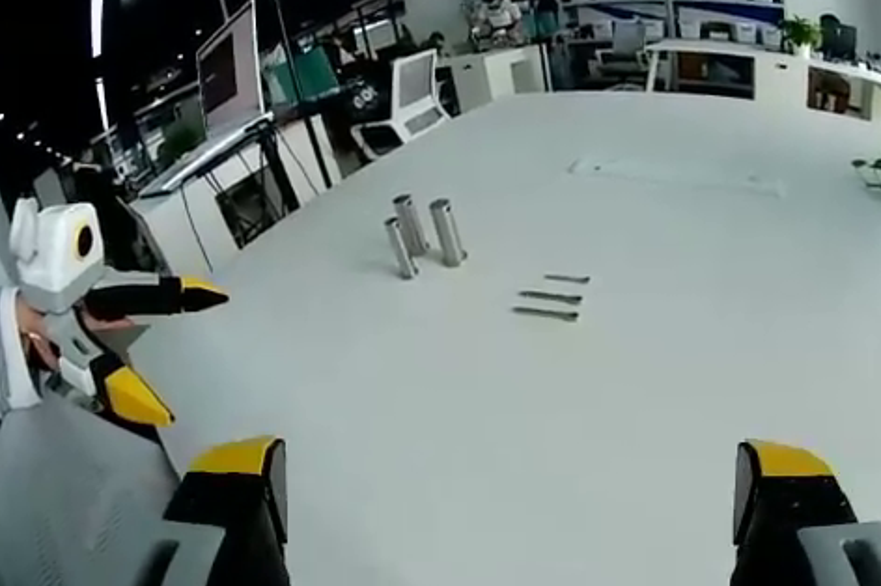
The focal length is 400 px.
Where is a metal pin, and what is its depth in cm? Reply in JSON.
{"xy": [443, 217], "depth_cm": 36.3}
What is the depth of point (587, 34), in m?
5.088
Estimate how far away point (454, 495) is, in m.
0.195
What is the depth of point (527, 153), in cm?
63.4
